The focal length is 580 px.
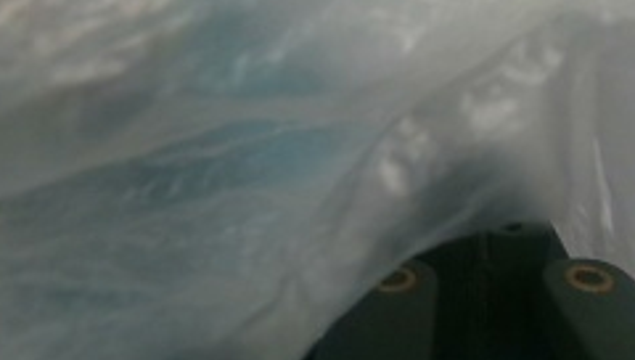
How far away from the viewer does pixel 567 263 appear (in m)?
0.072

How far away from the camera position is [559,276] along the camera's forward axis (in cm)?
6.9

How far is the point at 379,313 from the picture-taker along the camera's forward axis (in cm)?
6.8

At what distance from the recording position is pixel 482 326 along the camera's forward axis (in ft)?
0.260

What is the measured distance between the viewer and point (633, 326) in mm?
59

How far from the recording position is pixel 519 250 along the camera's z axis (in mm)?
78

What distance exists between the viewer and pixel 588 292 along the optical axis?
6.6 centimetres

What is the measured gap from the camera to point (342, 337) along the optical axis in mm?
64
